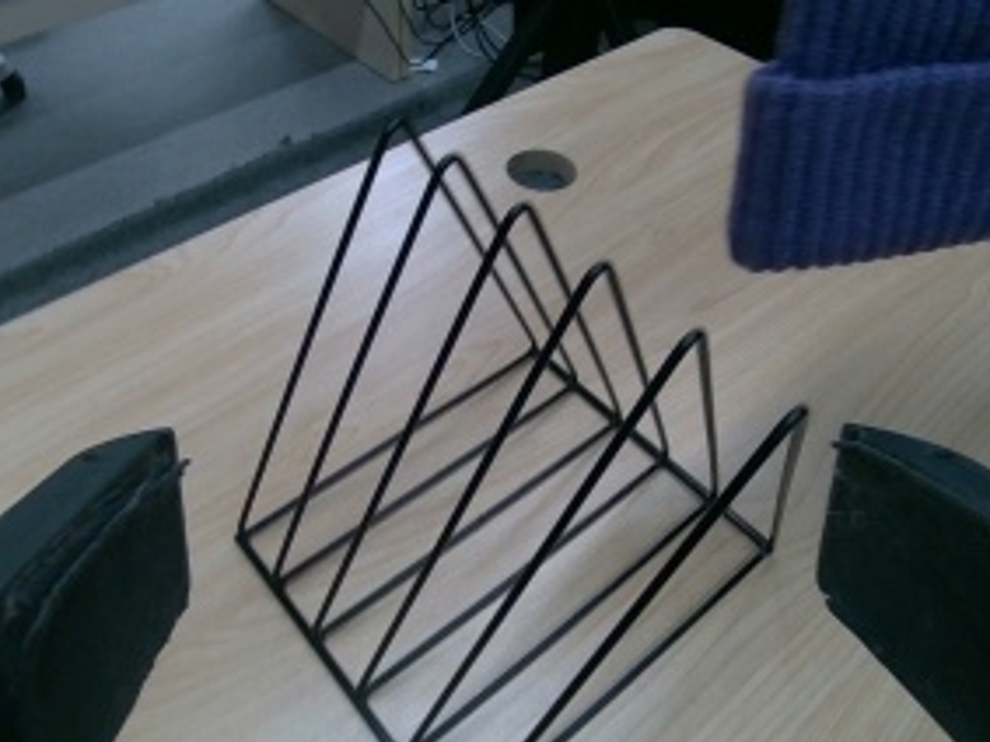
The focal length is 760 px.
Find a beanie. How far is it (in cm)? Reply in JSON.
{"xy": [953, 117], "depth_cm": 19.9}
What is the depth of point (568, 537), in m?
0.350
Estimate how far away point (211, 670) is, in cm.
31.6
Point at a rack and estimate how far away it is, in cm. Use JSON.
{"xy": [467, 554], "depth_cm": 34.8}
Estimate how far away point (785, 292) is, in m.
0.456
